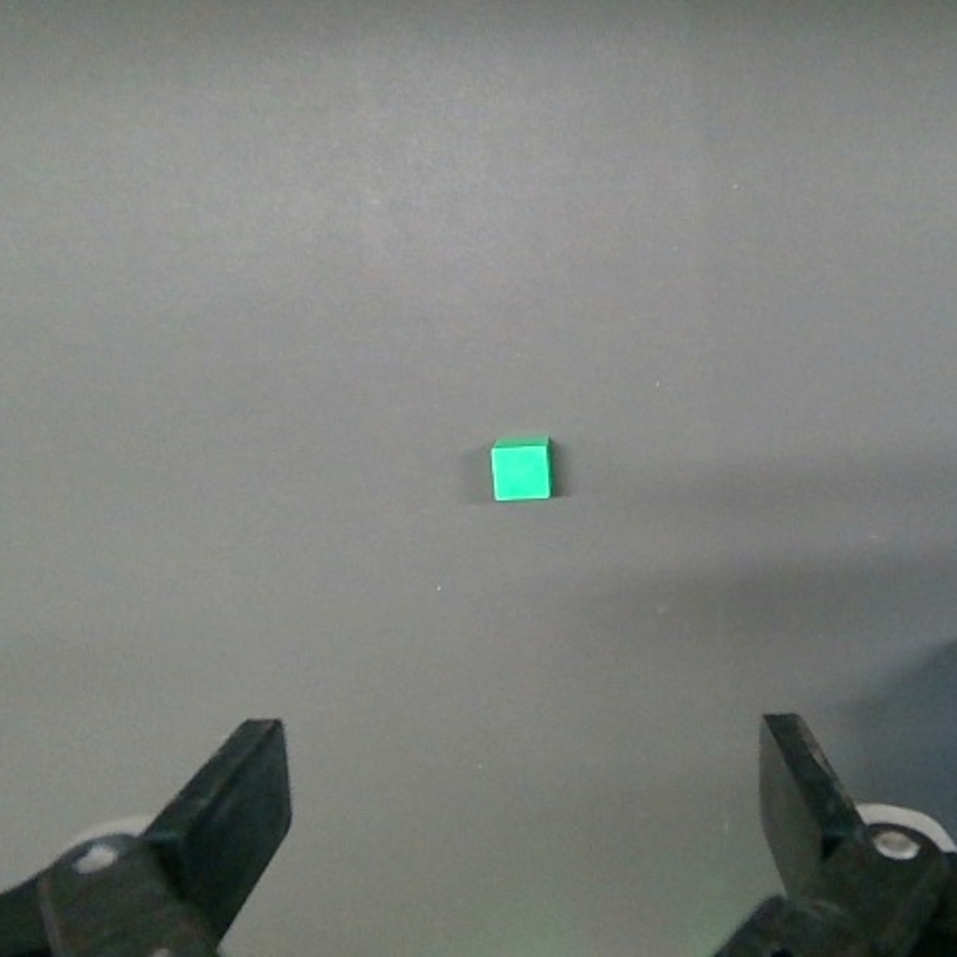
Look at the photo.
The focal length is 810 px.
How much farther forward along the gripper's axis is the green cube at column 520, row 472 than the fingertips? ~37.1 centimetres
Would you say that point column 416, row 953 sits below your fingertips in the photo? Yes
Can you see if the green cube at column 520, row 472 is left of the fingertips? Yes
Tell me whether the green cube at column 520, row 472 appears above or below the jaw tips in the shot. Above
